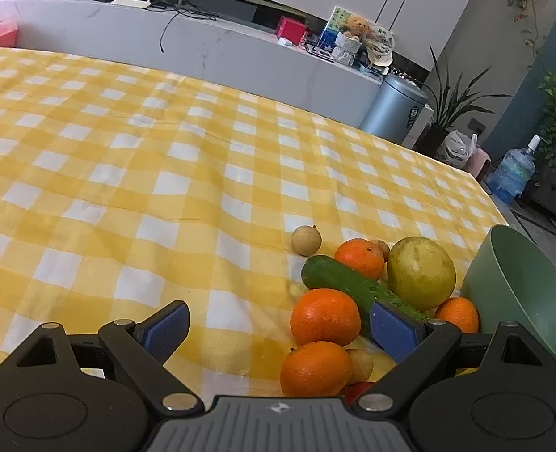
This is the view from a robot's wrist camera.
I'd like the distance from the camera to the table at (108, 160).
286 mm
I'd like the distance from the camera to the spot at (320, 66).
1556 mm
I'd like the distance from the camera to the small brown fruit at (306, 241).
303 mm
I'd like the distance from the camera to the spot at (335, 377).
173 mm
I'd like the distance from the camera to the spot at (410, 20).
1598 mm
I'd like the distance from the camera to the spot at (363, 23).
1581 mm
